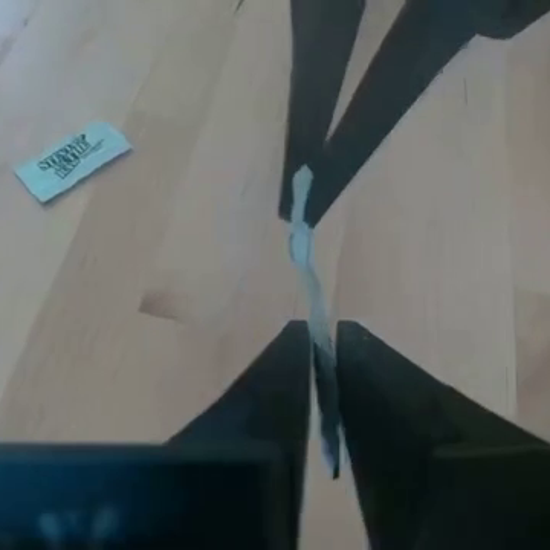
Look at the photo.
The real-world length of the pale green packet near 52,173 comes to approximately 2.3 inches.
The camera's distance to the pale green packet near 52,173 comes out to 10.8 inches.
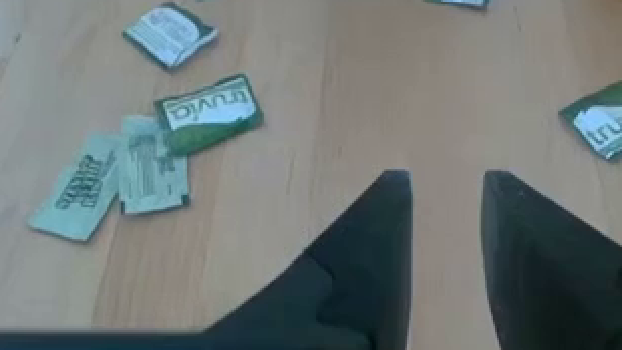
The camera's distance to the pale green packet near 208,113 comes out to 13.7 inches.
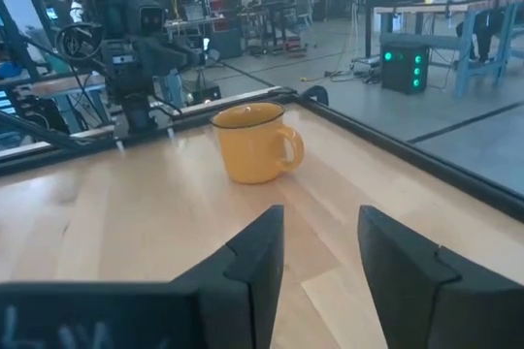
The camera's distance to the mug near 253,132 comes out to 16.7 inches.
